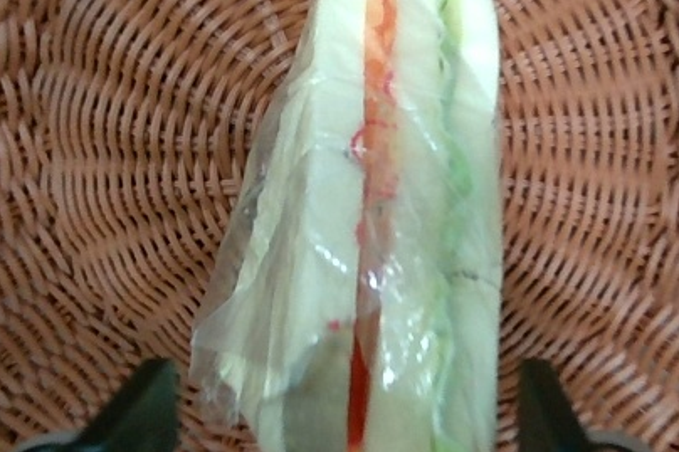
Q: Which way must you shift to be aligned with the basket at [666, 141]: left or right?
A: right
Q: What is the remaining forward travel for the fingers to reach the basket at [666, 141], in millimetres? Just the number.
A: 63
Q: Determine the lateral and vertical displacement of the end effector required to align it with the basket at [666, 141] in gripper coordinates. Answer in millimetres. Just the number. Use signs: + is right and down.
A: [101, -51]
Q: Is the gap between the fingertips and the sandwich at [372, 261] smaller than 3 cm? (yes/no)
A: No
